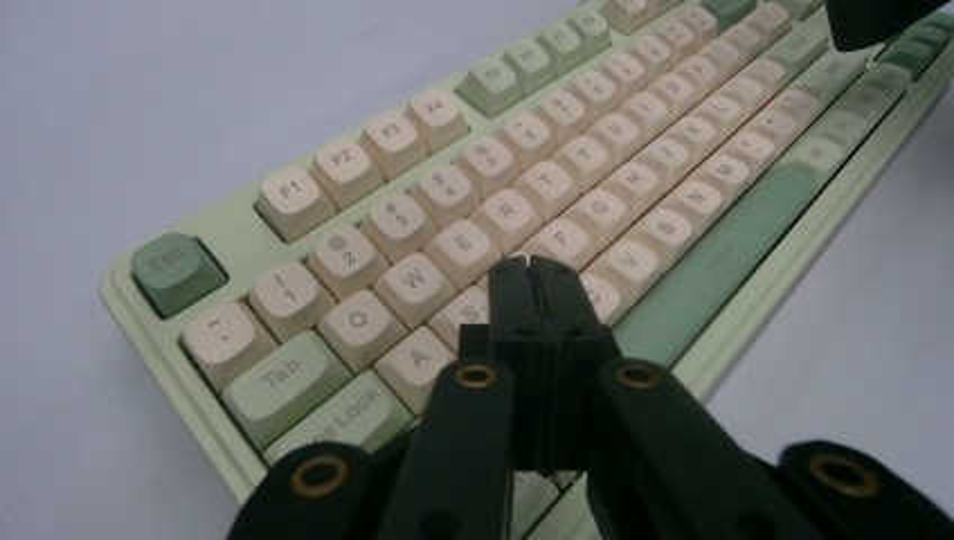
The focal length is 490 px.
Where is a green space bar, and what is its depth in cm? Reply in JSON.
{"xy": [660, 327], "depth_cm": 13.7}
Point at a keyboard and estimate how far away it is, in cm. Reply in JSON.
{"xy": [660, 140], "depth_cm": 17.7}
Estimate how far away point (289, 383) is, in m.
0.120
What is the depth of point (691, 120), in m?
0.184
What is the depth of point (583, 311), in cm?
8.1
